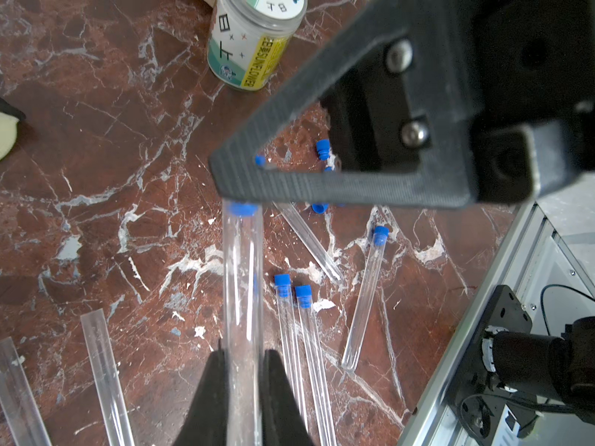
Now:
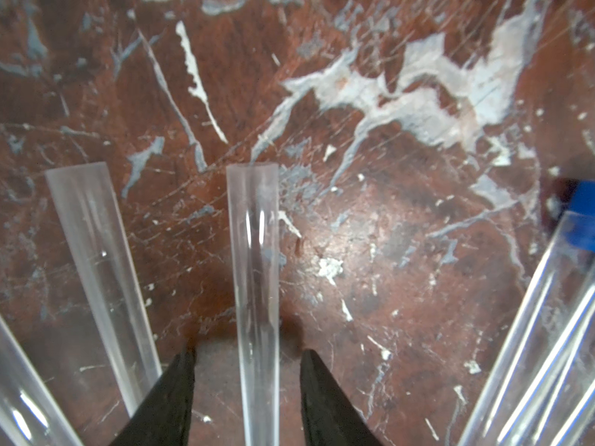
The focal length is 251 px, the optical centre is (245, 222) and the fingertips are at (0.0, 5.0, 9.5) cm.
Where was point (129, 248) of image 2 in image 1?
[109, 344]
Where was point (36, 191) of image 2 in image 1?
[66, 329]
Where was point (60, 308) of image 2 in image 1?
[69, 391]
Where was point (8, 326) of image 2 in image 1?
[38, 411]
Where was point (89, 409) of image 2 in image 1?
out of view
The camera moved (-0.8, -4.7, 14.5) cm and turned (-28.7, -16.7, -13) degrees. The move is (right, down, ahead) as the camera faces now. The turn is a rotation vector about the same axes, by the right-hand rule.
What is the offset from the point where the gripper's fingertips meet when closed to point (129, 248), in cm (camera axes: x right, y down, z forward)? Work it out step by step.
In image 1: (109, 344)
Lens distortion: small
Without the rotation = (109, 344) rotated by (28.7, 16.7, 13) degrees = (193, 185)
Shift in x = 193 - 129 = 64 px
Pixels from centre = 193 - 245 = -52 px
Depth = (focal length * move right - pixels from centre * move ahead) / shift = (251 * (-0.8) - (-52) * 14.5) / 64 = (-200.8 - (-754)) / 64 = 553.2 / 64 = 8.6 cm
Right of the camera = (x - centre x) * depth / focal length = (129 - 245) * 8.6 / 251 = -4.0 cm
Down from the camera = (y - centre y) * depth / focal length = (248 - 222) * 8.6 / 251 = 0.9 cm
Offset = (right, down, depth) - fingertips = (-4.0, 0.9, 8.6) - (0.0, 5.0, 9.5) = (-4.0, -4.1, -0.9) cm
Between the fingers? no
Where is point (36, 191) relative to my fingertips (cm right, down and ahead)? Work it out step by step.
In image 1: (66, 329)
Lens distortion: small
Without the rotation = (66, 329) rotated by (28.7, 16.7, 13) degrees = (162, 165)
Shift in x = 162 - 36 = 126 px
Pixels from centre = 162 - 245 = -83 px
Depth = (focal length * move right - pixels from centre * move ahead) / shift = (251 * (-0.8) - (-83) * 14.5) / 126 = (-200.8 - (-1203.5)) / 126 = 1002.7 / 126 = 8.0 cm
Right of the camera = (x - centre x) * depth / focal length = (36 - 245) * 8.0 / 251 = -6.7 cm
Down from the camera = (y - centre y) * depth / focal length = (191 - 222) * 8.0 / 251 = -1.0 cm
Offset = (right, down, depth) - fingertips = (-6.7, -1.0, 8.0) - (0.0, 5.0, 9.5) = (-6.7, -6.0, -1.5) cm
Between the fingers? no
